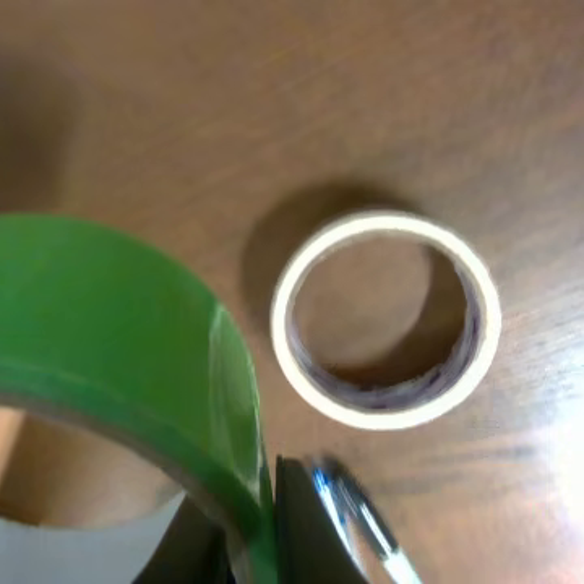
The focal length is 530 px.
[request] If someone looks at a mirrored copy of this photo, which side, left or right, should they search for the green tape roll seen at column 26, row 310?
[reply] Right.
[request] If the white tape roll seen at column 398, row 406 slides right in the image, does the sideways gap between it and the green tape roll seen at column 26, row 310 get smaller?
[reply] No.
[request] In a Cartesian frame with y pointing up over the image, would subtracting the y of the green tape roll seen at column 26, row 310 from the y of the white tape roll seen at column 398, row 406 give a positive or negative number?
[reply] Negative.
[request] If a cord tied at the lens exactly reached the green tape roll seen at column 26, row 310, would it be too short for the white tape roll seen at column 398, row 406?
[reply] Yes.
